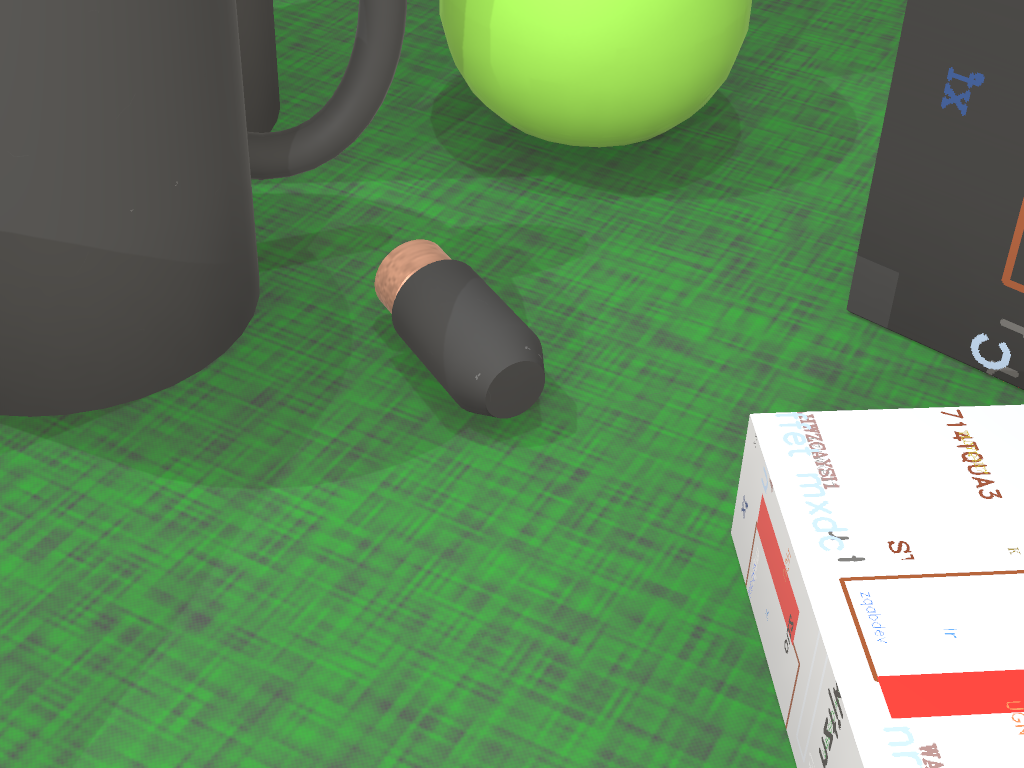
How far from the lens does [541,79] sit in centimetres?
35.9

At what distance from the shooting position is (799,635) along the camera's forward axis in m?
0.240

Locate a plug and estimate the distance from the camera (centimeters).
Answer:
[461,330], 30.1 centimeters

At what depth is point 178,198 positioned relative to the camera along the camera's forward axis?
29.4 cm

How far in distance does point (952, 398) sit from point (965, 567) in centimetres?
8.7

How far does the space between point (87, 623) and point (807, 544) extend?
4.73 inches

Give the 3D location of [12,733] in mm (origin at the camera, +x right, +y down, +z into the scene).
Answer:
(-78, 55, 246)

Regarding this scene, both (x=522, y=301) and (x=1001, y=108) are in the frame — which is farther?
(x=522, y=301)

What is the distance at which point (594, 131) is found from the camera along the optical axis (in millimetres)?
371

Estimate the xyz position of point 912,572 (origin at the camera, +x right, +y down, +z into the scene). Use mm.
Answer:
(61, 29, 238)

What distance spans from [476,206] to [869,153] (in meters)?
0.103

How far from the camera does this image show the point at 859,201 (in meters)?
0.379

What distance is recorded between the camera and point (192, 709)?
0.823ft

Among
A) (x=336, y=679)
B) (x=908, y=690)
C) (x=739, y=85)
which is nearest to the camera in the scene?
(x=908, y=690)

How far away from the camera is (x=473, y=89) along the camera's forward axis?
38.4 cm

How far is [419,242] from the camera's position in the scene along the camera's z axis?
325 mm

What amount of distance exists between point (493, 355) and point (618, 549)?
4.4cm

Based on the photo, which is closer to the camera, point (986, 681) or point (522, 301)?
point (986, 681)
